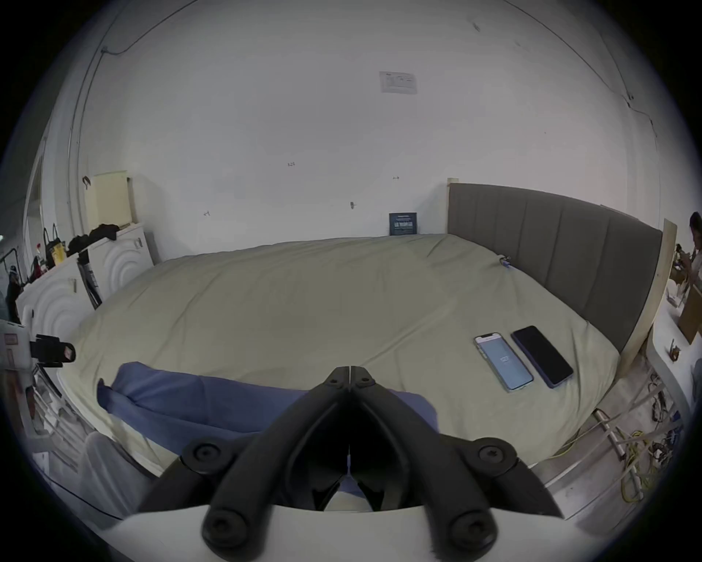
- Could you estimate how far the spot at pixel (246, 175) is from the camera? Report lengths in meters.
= 1.073
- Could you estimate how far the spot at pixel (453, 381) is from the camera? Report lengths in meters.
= 0.301
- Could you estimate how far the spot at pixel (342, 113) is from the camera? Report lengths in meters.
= 0.951
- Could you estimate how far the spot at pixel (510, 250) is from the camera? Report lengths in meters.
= 0.618
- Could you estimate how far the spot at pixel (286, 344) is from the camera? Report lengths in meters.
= 0.408
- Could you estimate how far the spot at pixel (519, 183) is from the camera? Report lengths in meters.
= 1.111
